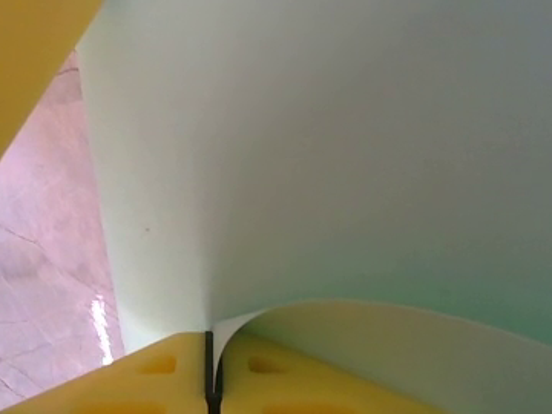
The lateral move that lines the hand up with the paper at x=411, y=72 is 1.9 centimetres to the right.
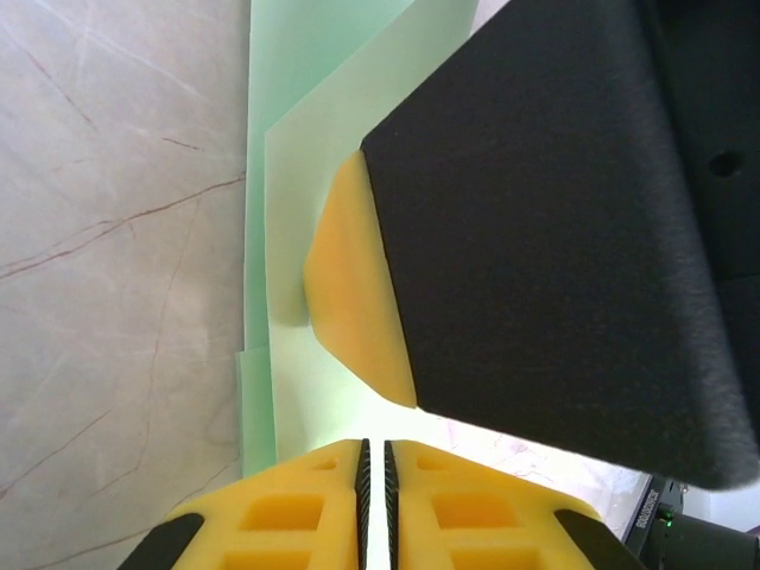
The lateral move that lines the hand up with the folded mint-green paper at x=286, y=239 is 2.0 centimetres to the left.
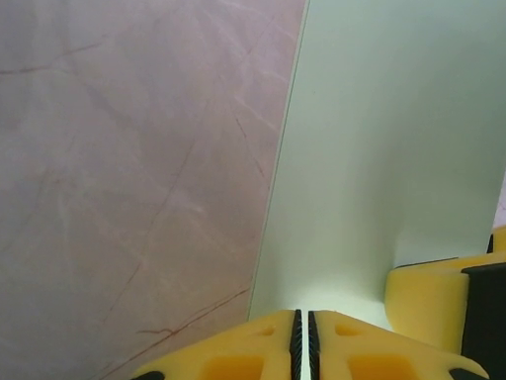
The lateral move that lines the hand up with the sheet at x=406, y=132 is 3.1 centimetres to the right.
